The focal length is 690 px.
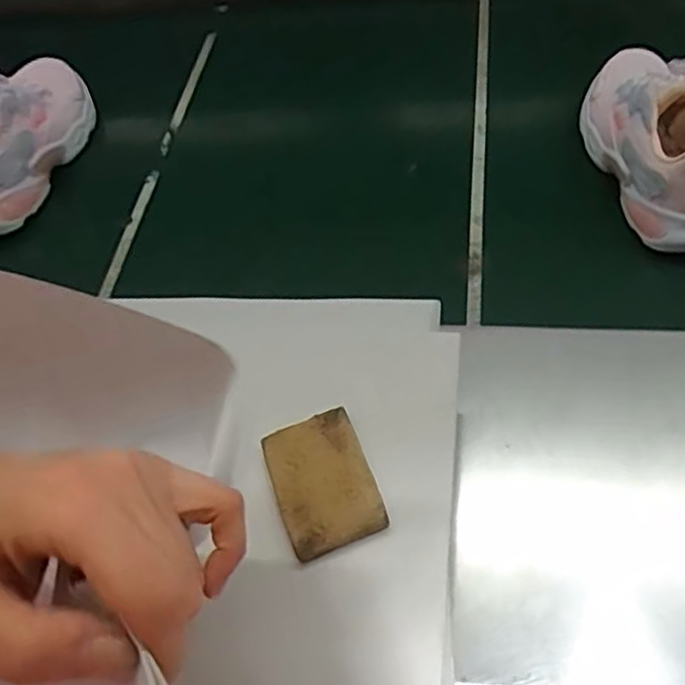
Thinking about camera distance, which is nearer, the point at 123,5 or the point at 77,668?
the point at 77,668

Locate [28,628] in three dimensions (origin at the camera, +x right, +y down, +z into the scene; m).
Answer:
(-0.086, 0.078, 0.194)

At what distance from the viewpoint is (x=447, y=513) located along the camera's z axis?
1.148ft

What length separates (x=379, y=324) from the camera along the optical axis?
42.0 cm

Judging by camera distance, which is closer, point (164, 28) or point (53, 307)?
point (53, 307)

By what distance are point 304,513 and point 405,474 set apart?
0.057 meters

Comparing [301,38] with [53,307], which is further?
[301,38]

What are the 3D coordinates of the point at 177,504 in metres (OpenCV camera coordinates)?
(-0.058, 0.057, 0.247)

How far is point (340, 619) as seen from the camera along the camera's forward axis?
0.329m

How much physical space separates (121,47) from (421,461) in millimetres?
838

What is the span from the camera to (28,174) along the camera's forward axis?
2.173 feet

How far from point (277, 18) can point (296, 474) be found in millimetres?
730

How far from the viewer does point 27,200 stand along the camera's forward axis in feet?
2.195

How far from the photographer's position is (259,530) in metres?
0.355

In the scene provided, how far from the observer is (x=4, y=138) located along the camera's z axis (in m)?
0.632

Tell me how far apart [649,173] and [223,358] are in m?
0.384

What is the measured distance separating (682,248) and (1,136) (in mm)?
588

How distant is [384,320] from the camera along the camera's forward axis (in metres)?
0.421

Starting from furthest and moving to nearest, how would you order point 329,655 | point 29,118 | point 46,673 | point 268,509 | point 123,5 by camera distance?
point 123,5 > point 29,118 > point 268,509 > point 329,655 > point 46,673

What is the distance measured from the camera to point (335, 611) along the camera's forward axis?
1.088ft

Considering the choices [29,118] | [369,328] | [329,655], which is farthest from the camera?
[29,118]

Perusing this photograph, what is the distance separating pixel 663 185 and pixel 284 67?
2.335 feet

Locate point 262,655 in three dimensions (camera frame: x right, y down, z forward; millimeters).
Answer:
(-38, 149, 331)
